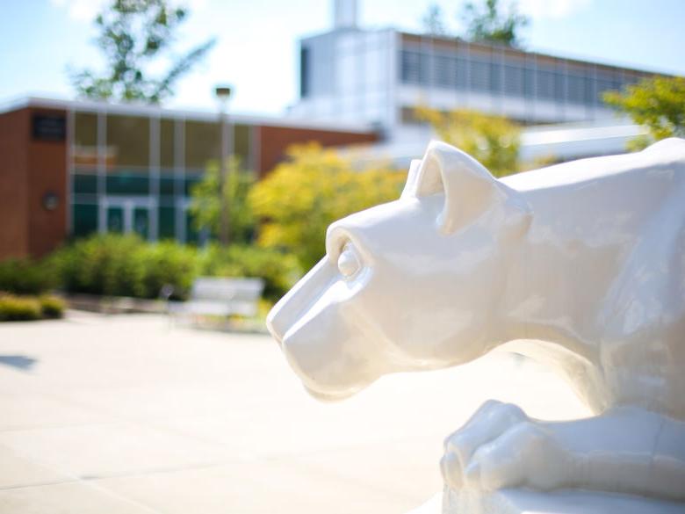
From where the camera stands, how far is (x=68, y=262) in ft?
72.1

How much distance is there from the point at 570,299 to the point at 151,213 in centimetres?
2726

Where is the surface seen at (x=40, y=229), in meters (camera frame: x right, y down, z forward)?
(-8.97, -0.81, 26.73)

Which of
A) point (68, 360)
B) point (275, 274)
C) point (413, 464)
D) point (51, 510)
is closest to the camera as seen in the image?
point (51, 510)

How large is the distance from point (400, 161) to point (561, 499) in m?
21.8

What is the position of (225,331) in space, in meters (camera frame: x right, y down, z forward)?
(-1.94, 1.23, 14.84)

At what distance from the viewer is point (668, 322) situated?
2584mm

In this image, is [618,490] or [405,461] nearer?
[618,490]

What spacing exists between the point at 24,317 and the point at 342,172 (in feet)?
25.5

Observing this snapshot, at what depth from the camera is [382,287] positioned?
276 cm

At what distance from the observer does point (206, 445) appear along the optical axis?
6.35 metres

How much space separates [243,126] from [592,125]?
11.6 meters

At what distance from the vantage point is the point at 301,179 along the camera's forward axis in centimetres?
2045

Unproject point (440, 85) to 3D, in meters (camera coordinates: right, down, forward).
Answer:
(4.03, -7.05, 37.00)

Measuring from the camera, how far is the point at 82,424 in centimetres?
700

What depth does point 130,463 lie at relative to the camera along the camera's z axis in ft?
18.9

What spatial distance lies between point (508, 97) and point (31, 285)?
82.8 feet

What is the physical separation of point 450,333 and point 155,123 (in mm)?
27155

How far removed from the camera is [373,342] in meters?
2.82

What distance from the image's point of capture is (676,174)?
279 centimetres

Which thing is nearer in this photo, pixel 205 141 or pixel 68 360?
pixel 68 360

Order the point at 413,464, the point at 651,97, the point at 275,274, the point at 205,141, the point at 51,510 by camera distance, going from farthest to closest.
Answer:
the point at 205,141
the point at 275,274
the point at 651,97
the point at 413,464
the point at 51,510
